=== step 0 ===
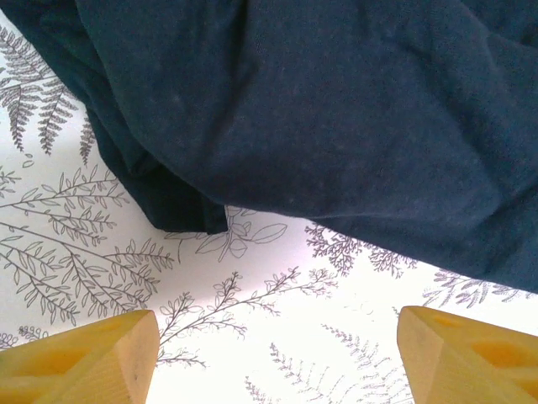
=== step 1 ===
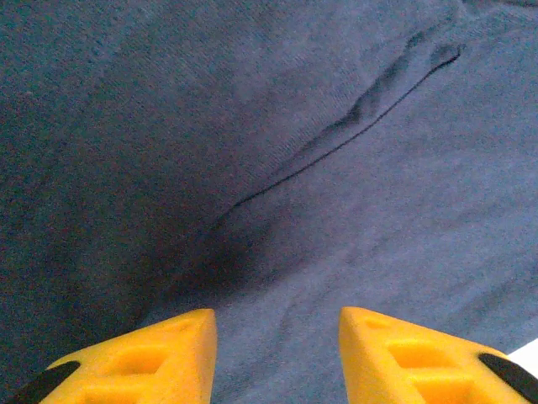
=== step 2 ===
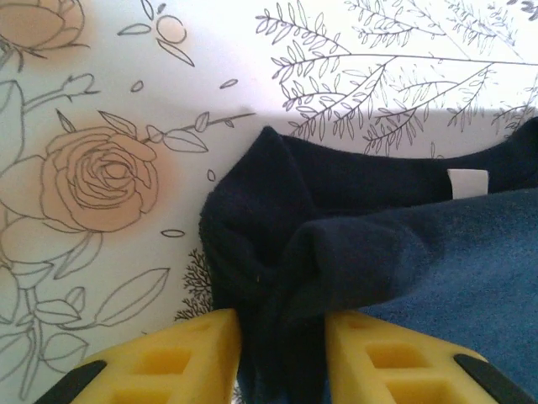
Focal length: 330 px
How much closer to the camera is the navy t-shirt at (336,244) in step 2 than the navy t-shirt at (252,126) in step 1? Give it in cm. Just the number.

3.7

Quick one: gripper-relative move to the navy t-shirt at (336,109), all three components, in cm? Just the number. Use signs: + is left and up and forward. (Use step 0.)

-2.9, 4.3, 9.0

